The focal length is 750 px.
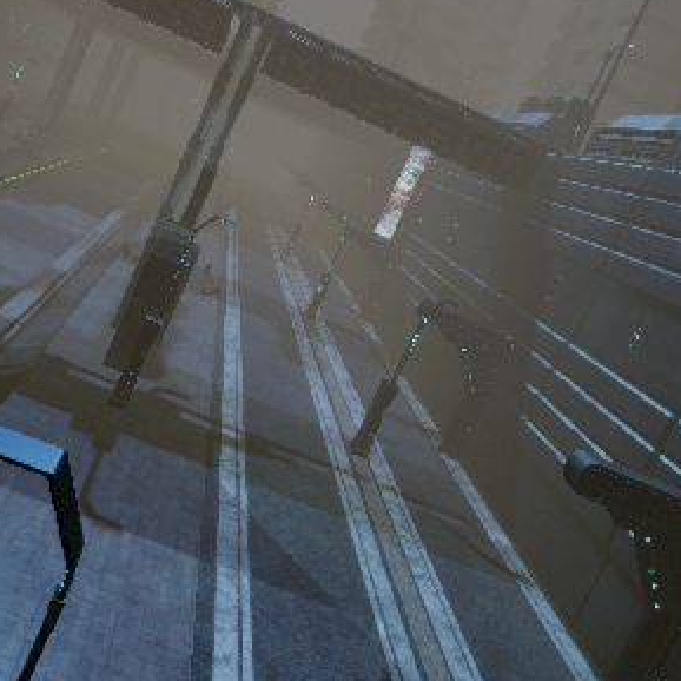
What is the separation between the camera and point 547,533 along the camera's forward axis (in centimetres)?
2253

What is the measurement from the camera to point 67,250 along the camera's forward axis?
32209mm

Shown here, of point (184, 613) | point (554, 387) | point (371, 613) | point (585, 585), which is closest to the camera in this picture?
point (184, 613)

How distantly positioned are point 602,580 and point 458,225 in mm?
21640

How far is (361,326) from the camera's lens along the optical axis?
144 feet

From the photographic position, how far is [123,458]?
690 inches

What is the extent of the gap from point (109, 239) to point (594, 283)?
2657 centimetres

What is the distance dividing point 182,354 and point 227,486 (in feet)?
26.6

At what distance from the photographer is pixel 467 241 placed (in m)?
36.1

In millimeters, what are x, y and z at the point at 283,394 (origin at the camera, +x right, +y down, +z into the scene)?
(-2059, 1681, 26715)

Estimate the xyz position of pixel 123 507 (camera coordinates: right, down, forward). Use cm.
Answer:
(-447, 328, 1575)

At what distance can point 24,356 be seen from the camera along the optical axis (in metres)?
21.6

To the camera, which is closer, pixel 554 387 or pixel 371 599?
pixel 371 599

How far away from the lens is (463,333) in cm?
2727

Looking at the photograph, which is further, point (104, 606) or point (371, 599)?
point (371, 599)

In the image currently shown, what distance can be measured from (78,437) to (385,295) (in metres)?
29.7

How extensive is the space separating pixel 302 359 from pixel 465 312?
7248 millimetres

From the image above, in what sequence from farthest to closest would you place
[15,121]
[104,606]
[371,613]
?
[15,121] → [371,613] → [104,606]

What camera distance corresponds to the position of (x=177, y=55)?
5956 cm

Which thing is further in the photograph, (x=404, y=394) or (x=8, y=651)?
(x=404, y=394)

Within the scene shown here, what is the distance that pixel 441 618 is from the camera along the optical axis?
17.9 meters

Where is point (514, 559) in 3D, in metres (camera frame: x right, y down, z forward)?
(4.81, 5.94, 22.84)

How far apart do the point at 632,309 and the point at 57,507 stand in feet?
66.2
